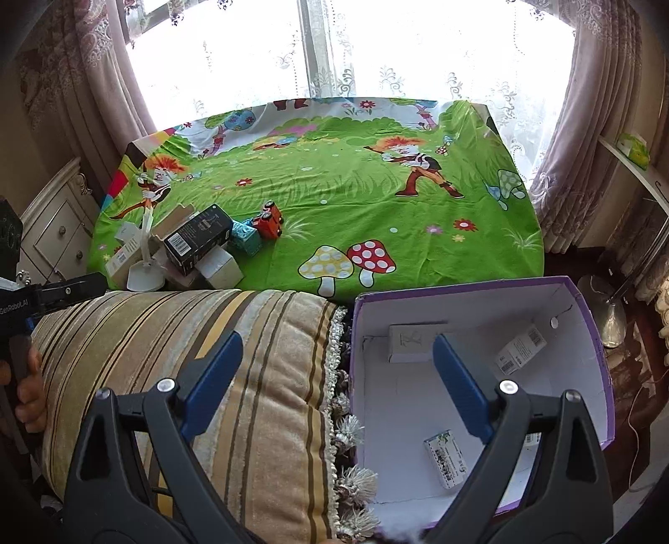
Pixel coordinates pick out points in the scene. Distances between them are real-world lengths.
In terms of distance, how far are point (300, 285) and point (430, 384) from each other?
0.689 ft

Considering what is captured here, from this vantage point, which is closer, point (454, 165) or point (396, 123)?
point (454, 165)

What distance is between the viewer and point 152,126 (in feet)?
2.063

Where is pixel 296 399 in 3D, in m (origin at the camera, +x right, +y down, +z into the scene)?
(-0.028, 0.092, 0.151)

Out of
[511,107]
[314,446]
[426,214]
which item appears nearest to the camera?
[314,446]

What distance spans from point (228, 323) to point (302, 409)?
0.305ft

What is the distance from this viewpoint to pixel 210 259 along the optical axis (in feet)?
0.895

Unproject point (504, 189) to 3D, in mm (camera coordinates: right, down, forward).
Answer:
(277, -118, 355)

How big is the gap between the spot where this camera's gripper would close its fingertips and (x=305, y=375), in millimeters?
69

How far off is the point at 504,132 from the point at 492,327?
81.5 cm

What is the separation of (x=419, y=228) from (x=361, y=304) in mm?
144

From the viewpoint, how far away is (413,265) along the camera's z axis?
29.9 cm

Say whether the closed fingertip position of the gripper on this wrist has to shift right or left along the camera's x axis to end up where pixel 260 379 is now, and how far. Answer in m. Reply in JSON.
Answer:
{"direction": "left", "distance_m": 0.053}

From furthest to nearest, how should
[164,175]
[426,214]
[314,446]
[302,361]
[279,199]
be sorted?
[164,175] > [279,199] > [426,214] > [302,361] > [314,446]

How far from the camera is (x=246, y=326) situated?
19.2cm

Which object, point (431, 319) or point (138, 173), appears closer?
point (431, 319)

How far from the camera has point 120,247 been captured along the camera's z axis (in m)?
0.371

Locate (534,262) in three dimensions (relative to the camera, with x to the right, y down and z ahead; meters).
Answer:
(0.271, 0.003, 0.280)

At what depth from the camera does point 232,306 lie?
0.216 metres

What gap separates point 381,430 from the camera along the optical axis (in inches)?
10.34

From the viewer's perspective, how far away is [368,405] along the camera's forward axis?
28.7 centimetres

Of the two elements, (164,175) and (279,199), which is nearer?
(279,199)

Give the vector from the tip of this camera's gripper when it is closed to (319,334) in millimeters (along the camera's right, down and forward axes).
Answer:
(-18, 30, 92)

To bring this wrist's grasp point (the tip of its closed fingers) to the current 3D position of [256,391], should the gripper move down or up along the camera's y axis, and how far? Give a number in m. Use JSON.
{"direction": "down", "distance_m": 0.049}

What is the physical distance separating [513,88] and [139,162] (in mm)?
1164

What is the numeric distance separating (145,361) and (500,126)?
3.582ft

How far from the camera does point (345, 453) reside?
0.512 ft
